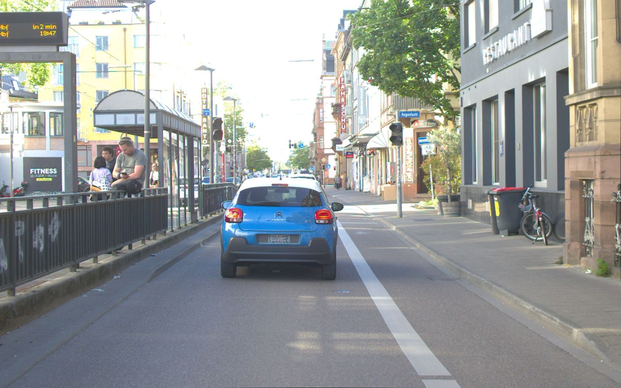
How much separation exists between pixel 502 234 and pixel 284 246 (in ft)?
30.1

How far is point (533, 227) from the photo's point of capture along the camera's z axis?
22.2 meters

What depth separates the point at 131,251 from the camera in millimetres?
16478

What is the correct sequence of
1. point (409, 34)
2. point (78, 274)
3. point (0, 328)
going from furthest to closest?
1. point (409, 34)
2. point (78, 274)
3. point (0, 328)

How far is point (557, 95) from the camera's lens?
73.2 feet

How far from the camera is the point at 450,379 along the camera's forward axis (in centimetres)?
866

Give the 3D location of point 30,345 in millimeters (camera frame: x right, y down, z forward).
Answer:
(-2413, 1338, 9629)

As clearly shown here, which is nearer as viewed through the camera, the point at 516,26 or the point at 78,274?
the point at 78,274

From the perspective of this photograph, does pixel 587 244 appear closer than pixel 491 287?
No

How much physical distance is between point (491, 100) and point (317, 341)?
21015mm

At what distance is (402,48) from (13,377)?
38.0 m

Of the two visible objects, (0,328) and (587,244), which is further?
(587,244)

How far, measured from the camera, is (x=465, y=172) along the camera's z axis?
39363mm

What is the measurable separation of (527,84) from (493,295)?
38.6 feet

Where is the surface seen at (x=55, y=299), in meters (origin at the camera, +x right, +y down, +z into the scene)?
(-2.65, 1.14, 11.60)

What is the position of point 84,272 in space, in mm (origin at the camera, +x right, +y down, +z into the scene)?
(-2663, 976, 13182)

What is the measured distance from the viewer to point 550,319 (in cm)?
1146

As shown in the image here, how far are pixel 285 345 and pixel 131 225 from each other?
7560mm

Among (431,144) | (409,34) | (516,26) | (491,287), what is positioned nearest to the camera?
(491,287)

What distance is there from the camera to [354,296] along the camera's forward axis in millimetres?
13885

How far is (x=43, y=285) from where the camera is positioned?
11.7 m

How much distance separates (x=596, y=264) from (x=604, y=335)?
6.38 metres

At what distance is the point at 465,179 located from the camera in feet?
129
